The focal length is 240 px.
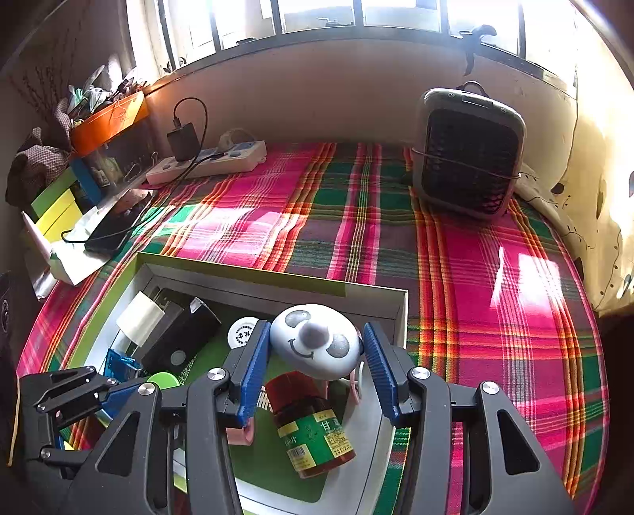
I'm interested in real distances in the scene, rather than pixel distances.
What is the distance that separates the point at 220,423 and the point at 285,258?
0.538 ft

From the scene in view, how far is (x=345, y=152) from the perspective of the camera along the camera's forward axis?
0.365 meters

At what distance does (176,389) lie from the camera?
0.230 feet

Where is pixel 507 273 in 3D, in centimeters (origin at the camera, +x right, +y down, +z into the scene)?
(18.0, 0.7, 17.7)

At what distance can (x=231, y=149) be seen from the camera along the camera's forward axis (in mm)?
367

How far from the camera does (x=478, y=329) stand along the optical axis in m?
0.149

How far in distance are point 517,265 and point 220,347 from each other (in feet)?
0.907

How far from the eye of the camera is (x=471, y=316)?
157mm

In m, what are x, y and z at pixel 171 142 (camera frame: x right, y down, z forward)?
(-0.264, -0.226, 0.348)

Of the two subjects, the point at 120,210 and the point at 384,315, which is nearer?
the point at 384,315

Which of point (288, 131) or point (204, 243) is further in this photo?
point (288, 131)

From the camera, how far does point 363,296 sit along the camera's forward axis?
14.8 centimetres

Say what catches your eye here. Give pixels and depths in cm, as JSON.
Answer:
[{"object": "power strip", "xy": [210, 164], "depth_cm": 35.2}, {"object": "red-capped brown bottle", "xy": [311, 424], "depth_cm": 9.7}, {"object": "plaid cloth", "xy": [396, 222], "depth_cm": 23.6}, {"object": "grey fan heater", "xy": [468, 155], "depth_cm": 18.2}]

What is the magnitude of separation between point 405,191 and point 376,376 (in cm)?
24.6

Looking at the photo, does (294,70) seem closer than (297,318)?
No

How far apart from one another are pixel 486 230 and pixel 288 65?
1.312 ft

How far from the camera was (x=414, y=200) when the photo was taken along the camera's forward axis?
261 millimetres

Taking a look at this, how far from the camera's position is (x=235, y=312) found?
0.591ft
